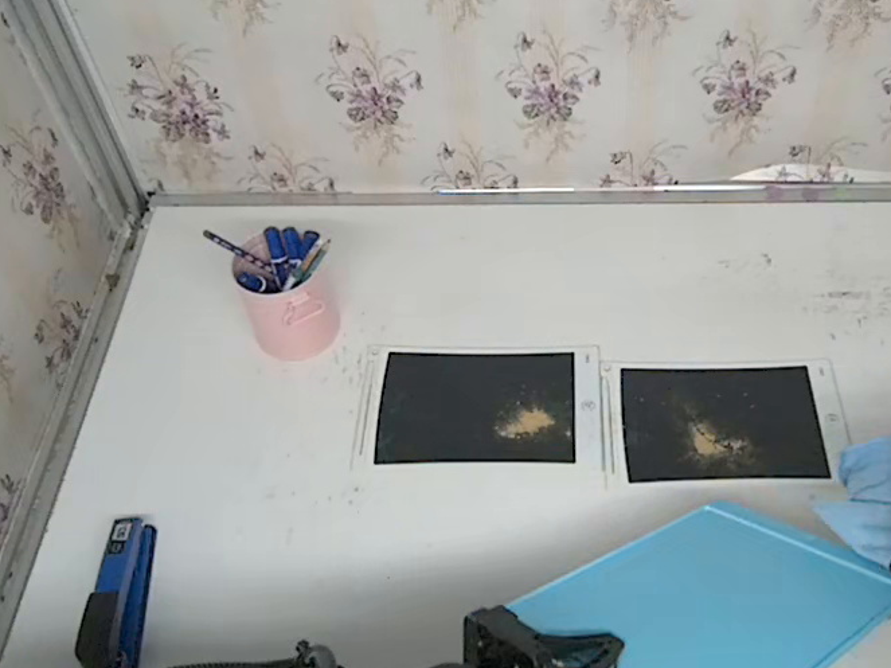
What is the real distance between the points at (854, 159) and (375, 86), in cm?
60.8
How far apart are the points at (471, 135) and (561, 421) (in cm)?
39.6
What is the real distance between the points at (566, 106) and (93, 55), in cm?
54.1
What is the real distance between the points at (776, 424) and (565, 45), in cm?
49.0
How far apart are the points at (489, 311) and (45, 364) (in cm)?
49.6
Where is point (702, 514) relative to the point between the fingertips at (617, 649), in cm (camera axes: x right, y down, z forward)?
8.1, -4.2, 20.3
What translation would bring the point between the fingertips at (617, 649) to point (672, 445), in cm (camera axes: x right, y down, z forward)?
7.3, -7.4, 36.9
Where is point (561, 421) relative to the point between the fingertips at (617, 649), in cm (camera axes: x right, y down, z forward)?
-4.1, -9.6, 38.9
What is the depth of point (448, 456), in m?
0.997
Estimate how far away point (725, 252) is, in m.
1.187
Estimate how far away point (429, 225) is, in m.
1.249
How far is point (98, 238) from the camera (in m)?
1.219
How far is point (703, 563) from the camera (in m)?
0.755
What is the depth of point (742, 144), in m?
1.251
